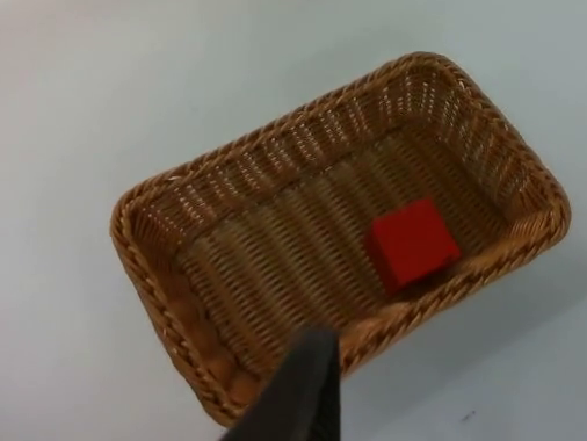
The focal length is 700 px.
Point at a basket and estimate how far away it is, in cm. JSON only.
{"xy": [152, 268], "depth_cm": 48.2}
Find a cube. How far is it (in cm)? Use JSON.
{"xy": [412, 245], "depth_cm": 49.9}
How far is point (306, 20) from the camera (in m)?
0.676
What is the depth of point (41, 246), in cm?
55.2
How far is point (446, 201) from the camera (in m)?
0.579
